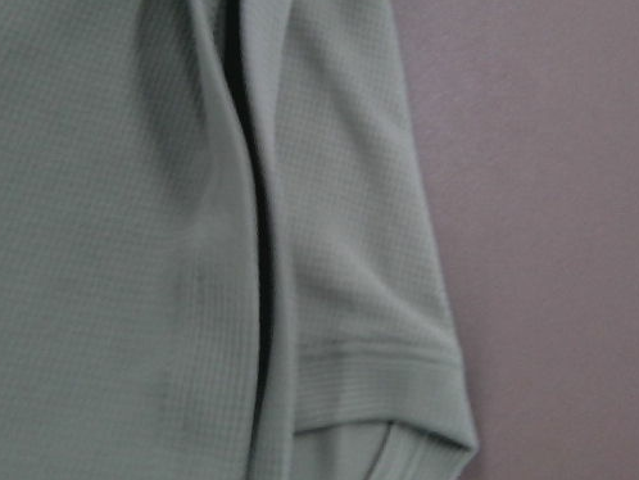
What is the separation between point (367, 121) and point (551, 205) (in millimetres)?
68

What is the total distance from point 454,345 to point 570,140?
3.38 inches

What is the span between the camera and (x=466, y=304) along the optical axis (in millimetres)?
181

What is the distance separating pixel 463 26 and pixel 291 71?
0.212 feet

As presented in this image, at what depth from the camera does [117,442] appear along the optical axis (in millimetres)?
148

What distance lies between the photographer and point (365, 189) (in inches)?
7.07

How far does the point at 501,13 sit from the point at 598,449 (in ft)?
0.49

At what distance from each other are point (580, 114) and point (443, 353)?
10.1cm

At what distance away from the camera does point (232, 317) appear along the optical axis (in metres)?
0.16

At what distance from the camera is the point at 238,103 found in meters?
0.17

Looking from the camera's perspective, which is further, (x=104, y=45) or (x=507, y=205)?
(x=507, y=205)

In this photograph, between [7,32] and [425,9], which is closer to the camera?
[7,32]

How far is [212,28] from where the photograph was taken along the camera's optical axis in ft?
0.58

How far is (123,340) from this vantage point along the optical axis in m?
0.15

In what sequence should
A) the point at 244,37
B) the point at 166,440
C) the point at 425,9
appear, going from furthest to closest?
1. the point at 425,9
2. the point at 244,37
3. the point at 166,440

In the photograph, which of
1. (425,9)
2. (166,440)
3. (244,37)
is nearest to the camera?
(166,440)

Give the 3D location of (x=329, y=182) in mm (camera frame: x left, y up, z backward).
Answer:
(-3, 17, -178)

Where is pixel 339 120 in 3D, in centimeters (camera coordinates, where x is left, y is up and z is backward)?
(-0.6, 3.7, -18.2)

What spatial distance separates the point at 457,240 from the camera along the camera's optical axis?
185 mm

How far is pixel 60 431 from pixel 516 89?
173 millimetres

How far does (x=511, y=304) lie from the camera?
0.18 metres

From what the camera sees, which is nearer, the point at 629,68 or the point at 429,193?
the point at 429,193

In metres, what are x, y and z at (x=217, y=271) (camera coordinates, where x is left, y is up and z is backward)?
(0.028, -0.009, -0.163)
